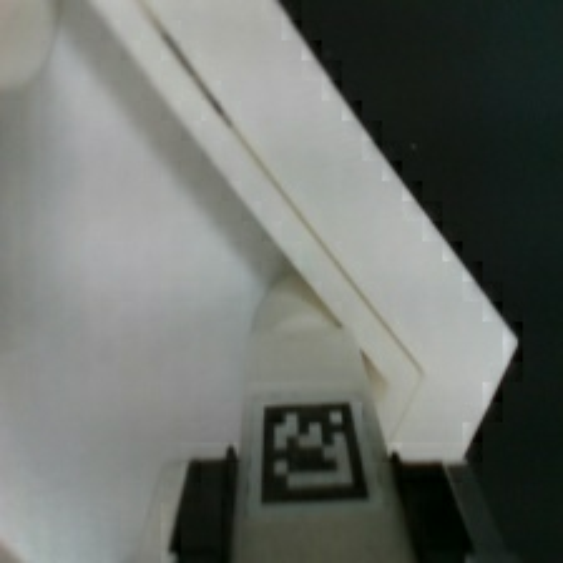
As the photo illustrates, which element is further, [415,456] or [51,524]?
[51,524]

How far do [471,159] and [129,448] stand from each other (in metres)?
0.14

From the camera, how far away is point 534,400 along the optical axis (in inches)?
5.97

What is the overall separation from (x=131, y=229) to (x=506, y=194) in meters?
0.13

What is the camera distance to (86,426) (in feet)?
0.48

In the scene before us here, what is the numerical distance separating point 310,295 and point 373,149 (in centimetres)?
3.2

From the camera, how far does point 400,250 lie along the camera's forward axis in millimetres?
113

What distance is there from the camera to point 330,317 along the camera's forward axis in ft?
0.39

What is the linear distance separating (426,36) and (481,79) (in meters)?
0.02

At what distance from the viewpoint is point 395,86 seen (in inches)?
5.22

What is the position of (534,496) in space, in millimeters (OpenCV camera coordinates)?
(99, 49, 158)

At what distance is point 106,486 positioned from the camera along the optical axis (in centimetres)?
15.2

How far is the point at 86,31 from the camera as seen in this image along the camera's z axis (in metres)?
0.12

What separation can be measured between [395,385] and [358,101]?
0.177 ft

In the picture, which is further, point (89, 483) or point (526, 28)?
point (89, 483)

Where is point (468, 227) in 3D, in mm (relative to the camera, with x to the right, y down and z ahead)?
(65, -10, 140)

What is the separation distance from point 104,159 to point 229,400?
2.51 inches

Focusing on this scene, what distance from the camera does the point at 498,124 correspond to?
13.5cm

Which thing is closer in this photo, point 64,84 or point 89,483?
point 64,84

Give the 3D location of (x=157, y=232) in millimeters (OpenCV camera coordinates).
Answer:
(-44, -9, 136)

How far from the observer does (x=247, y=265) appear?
0.14 m
